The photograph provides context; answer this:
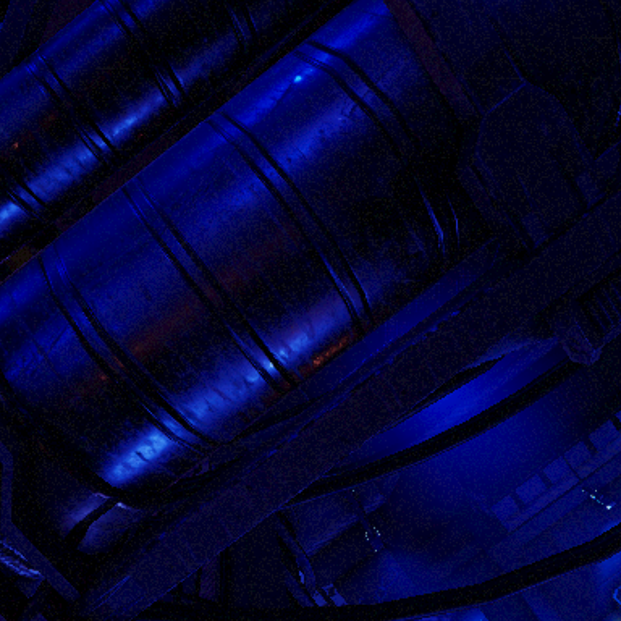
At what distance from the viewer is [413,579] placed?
52.3 ft

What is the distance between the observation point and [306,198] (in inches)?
85.0

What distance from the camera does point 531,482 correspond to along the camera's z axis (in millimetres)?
15038

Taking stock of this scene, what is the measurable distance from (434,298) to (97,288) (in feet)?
43.2

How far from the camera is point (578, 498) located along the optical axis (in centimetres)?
1507

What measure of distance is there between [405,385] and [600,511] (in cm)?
1666

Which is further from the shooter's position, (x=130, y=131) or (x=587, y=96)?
(x=130, y=131)

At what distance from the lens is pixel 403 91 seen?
2208 mm

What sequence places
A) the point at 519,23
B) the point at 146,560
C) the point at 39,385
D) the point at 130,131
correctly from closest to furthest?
the point at 146,560, the point at 39,385, the point at 519,23, the point at 130,131

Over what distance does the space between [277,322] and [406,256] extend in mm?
640

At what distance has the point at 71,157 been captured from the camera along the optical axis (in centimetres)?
279

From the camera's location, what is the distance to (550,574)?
3.17 m

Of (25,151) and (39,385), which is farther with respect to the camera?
(25,151)

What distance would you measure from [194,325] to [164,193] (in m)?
0.58

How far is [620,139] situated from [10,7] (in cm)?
315

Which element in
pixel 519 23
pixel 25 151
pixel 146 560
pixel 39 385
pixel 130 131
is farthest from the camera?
pixel 130 131

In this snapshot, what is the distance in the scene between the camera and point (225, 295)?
2.12 m

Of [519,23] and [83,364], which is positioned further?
[519,23]

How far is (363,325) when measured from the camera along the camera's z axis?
8.25ft

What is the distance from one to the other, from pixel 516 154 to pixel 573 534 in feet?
54.5

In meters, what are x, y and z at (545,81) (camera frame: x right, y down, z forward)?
(0.93, -0.90, 2.31)

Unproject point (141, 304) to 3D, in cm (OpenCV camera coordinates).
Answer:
(-69, -1, 207)

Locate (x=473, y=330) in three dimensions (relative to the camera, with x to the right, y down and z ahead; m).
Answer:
(0.60, 0.09, 2.00)
